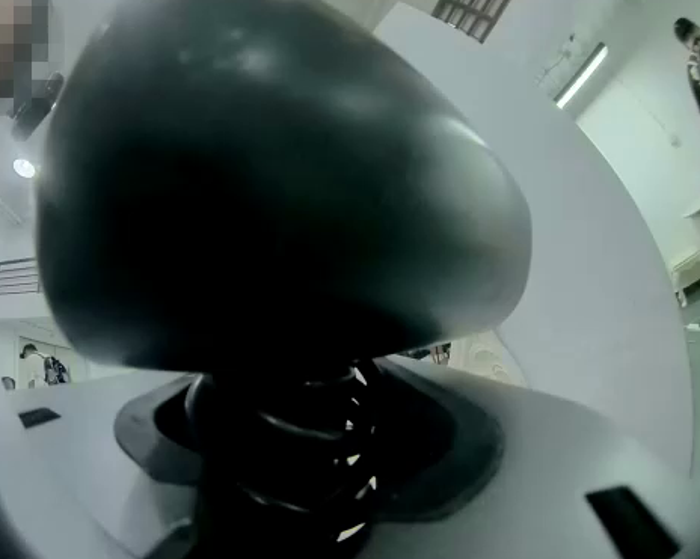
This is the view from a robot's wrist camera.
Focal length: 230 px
1. Please report the distance between the lens and the point at column 482, row 119. Reply in plain English.
Around 444 mm.
2. Looking at this photo, what's the depth of the point at column 459, row 71? Reply in plain English.
Around 437 mm.
3. Can you estimate how far the point at column 507, row 323 is from the point at column 510, row 161? Reply in plain English.
About 359 mm.
